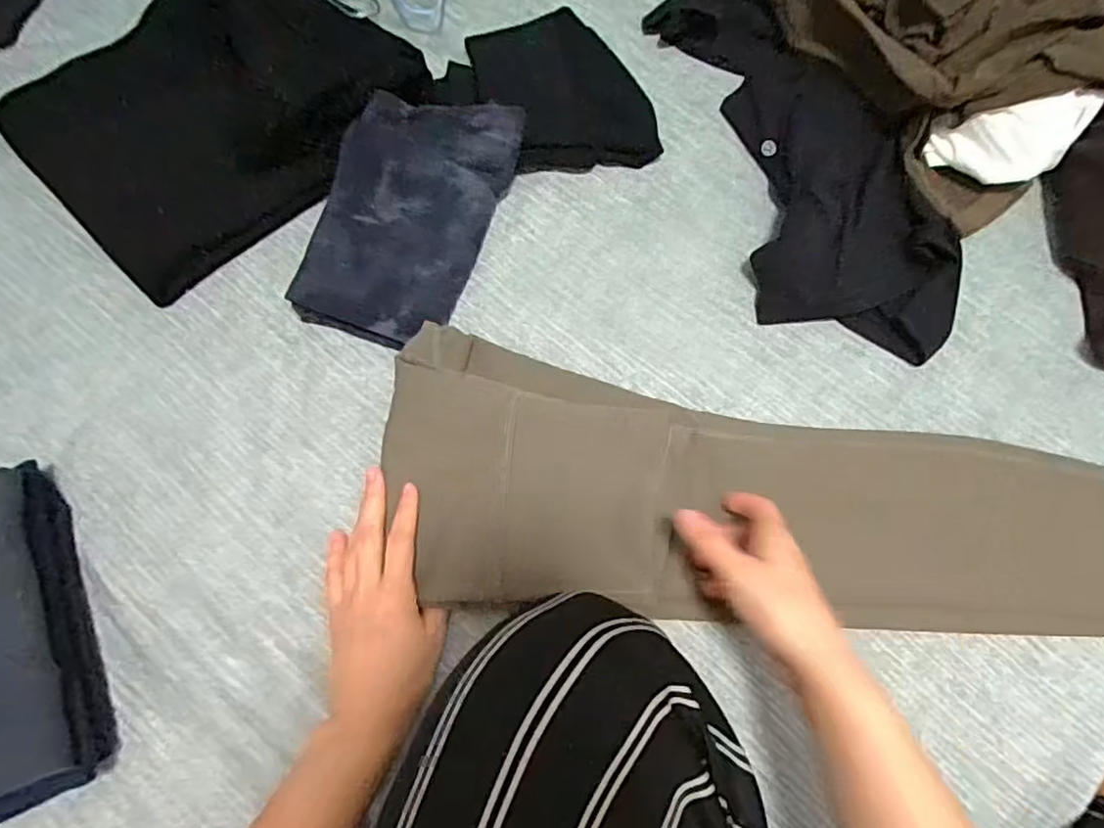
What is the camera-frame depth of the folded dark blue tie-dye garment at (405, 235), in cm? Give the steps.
Edge pixels: (477, 104), (388, 348)
Actual size parallel to the image plane ≈ 21.6 cm
Size in pixels = √((477 − 388)² + (348 − 104)²) = 260 px
Focal length ≈ 640 px
Depth = focal length × actual size / size in pixels = 640 × 21.6 / 260 = 53.2 cm
